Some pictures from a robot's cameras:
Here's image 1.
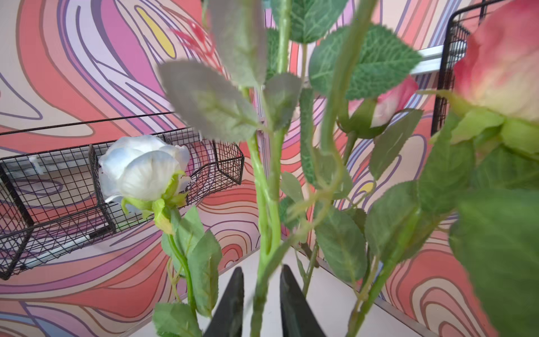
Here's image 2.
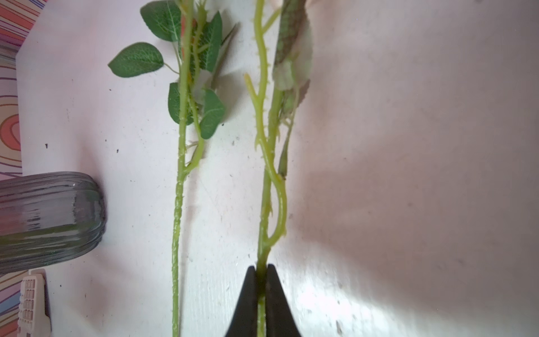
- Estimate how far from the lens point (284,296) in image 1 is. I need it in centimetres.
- In camera coordinates, point (284,296) in image 1 has a depth of 7.4 cm.
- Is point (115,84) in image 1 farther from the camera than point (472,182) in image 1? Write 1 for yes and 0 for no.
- 1
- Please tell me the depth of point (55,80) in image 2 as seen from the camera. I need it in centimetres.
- Point (55,80) in image 2 lies at roughly 32.3 cm from the camera.
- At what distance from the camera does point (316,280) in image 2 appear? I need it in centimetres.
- The distance between the lens and point (316,280) in image 2 is 11.1 cm.
